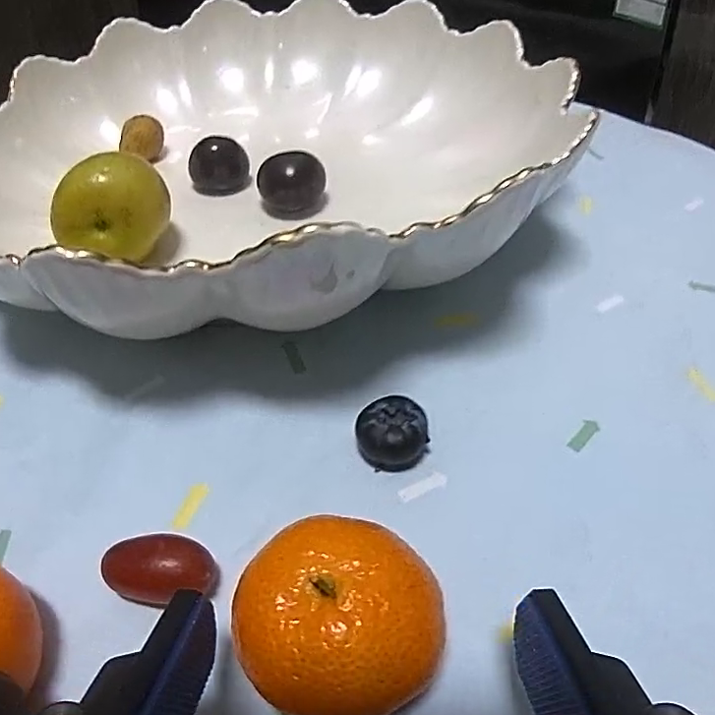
Scanning sideways across the image, starting from which edge, right or left, would the red date turn up later?
right

Does the green fruit located at (111, 200) fall inside the left half of the frame?
yes

Reading this photo left to right like a line of text, which comes first, the red date or the blueberry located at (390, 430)?
the red date

Which direction of camera yaw, right or left, would take the green fruit located at (111, 200) farther from the middle of the image?
right

